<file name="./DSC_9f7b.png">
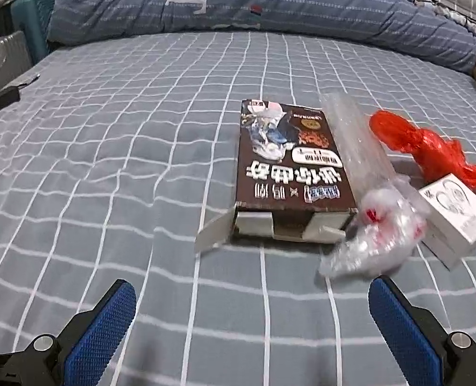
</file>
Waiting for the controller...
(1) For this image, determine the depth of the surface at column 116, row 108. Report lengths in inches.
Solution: 16.0in.
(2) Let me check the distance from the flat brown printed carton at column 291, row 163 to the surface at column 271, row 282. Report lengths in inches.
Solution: 3.7in.
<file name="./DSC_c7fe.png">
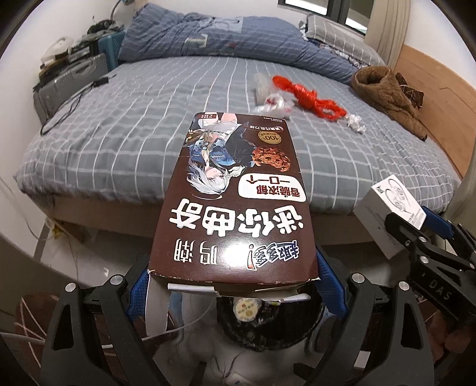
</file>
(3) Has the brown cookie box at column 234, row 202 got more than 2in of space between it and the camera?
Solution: Yes.
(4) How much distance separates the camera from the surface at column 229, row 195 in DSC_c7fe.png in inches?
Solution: 4.2in.
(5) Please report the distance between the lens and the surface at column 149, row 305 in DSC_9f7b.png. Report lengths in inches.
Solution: 7.1in.
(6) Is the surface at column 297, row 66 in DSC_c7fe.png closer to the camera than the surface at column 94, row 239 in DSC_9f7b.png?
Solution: No.
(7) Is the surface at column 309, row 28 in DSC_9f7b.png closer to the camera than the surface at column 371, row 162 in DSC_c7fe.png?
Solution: No.
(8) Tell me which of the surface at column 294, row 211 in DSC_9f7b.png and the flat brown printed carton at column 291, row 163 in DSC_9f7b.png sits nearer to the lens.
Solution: The surface at column 294, row 211 in DSC_9f7b.png.
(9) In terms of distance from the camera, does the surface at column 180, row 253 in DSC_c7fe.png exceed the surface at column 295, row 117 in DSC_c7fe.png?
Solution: No.
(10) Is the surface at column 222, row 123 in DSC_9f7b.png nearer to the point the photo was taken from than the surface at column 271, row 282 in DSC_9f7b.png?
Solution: No.
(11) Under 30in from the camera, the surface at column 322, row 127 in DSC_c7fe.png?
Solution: Yes.
